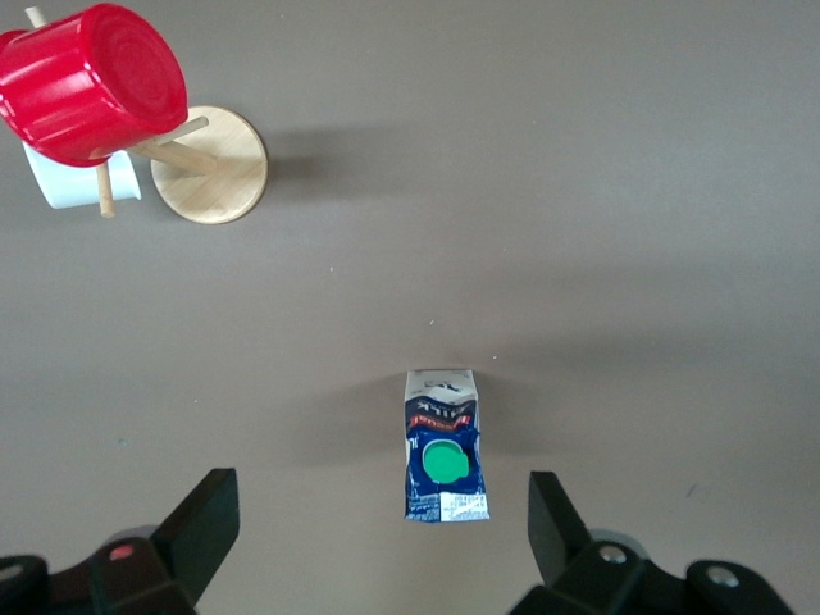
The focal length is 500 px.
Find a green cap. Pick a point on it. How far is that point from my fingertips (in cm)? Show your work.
Where the fingertips would meet: at (382, 500), depth ≈ 16.4 cm
Green cap: at (445, 464), depth ≈ 38.8 cm
Ahead = object depth - fingertip depth = 38.8 - 16.4 = 22.4 cm
Right of the fingertips ≈ 3.5 cm
Down from the fingertips ≈ 5.6 cm
Straight-line distance = sqrt(ahead^2 + right^2 + down^2) = sqrt(22.4^2 + 3.5^2 + 5.6^2) = 23.4 cm
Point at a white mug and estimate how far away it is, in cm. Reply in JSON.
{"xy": [69, 186], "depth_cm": 38.3}
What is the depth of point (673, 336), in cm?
57.7
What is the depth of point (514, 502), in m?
0.61
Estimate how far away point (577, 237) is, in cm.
56.1
